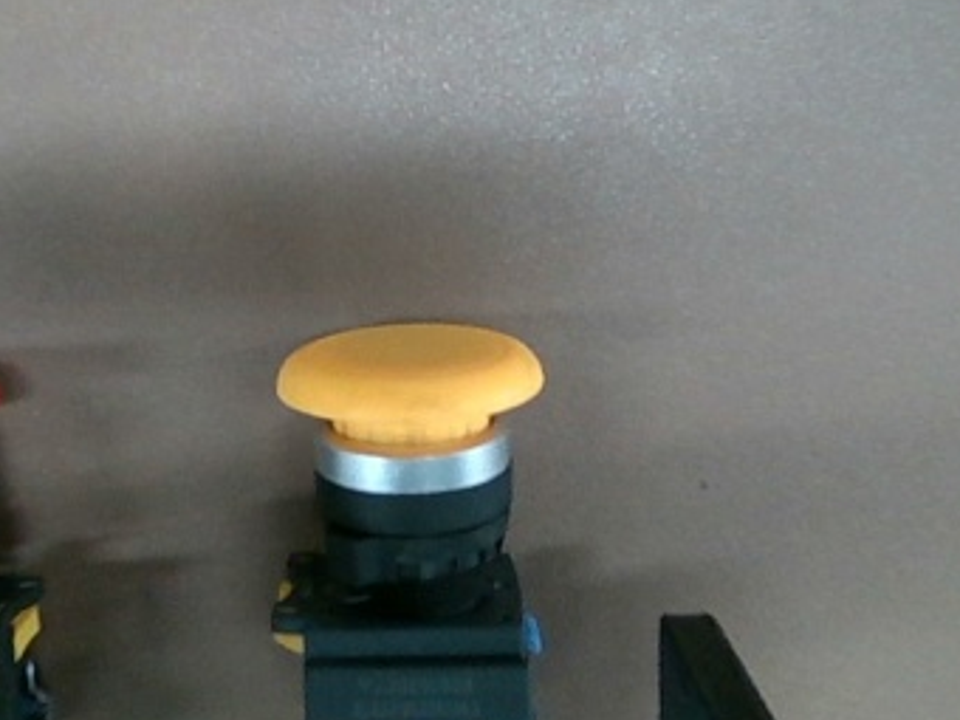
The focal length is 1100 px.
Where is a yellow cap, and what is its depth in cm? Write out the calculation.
Pixel: (408, 385)
Opposite edges: (278, 386), (540, 386)
Apparent size = 540 - 278 = 262 px
Actual size: about 3.9 cm
Depth = focal length * actual size / apparent size = 1100 * 3.9 / 262 = 16.4 cm
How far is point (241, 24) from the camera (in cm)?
17.9
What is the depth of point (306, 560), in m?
0.18
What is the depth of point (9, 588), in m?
0.18
